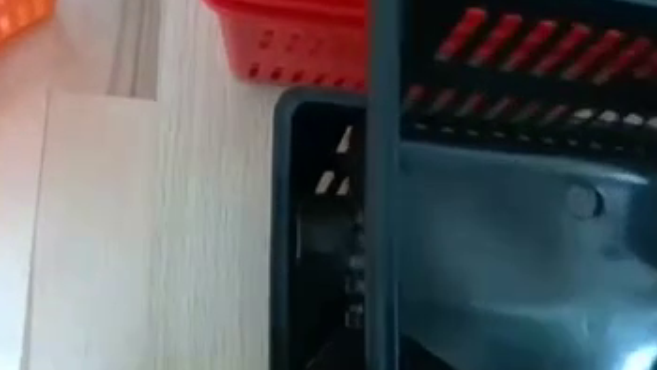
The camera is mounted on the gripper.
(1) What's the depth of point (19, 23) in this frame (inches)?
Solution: around 8.9 in
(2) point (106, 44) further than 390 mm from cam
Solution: no
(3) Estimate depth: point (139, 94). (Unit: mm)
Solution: around 242 mm
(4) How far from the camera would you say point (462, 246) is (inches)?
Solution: around 6.1 in
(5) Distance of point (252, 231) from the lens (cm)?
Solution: around 23.7 cm
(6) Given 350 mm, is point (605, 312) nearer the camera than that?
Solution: yes
